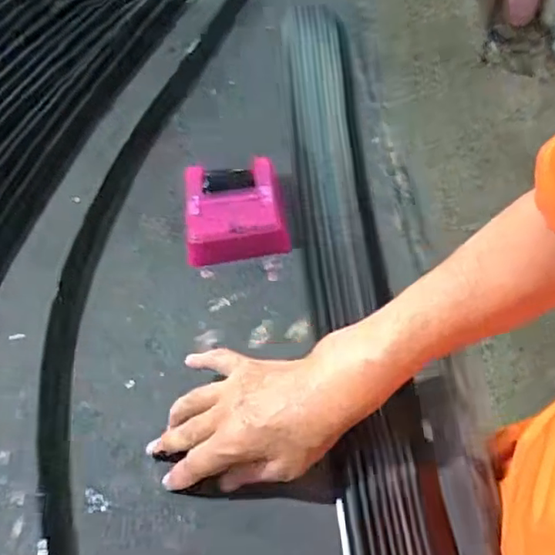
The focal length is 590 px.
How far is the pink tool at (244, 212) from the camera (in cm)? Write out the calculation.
Opposite edges: (185, 218), (282, 205)
Real span parallel to the image plane: about 10.3 cm
Span in the image = sqrt((282 - 185)^2 + (218 - 205)^2) = 98 px
Depth = focal length * real span / span in the image = 590 * 10.3 / 98 = 62.0 cm
